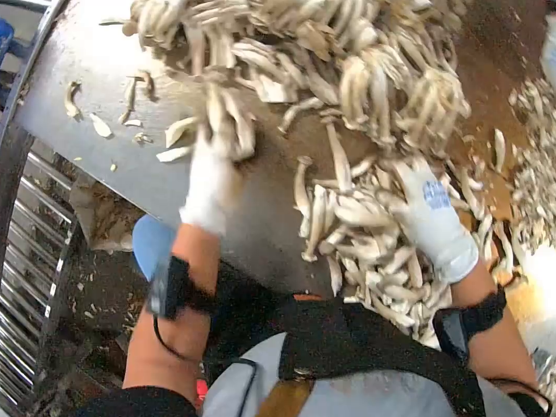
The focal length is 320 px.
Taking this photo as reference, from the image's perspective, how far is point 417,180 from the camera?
34.8 cm

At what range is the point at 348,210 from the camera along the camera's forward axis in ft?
1.60

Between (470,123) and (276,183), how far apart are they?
36.6 cm

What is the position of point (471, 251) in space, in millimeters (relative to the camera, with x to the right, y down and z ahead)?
(224, 44, 316)

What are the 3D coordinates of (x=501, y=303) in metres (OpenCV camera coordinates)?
(0.275, 0.106, 0.305)

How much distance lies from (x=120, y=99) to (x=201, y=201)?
295 mm

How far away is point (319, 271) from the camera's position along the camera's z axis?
531mm

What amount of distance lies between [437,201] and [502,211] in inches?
11.22

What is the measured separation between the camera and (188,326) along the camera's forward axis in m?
0.34

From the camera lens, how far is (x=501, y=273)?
500mm

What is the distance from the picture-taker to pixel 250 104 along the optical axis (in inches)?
19.85

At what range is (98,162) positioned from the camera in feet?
1.75

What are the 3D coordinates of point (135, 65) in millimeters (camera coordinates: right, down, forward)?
(-244, -263, 492)

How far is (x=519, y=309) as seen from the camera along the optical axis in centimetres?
51.2

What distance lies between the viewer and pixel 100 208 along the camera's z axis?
94.9 centimetres
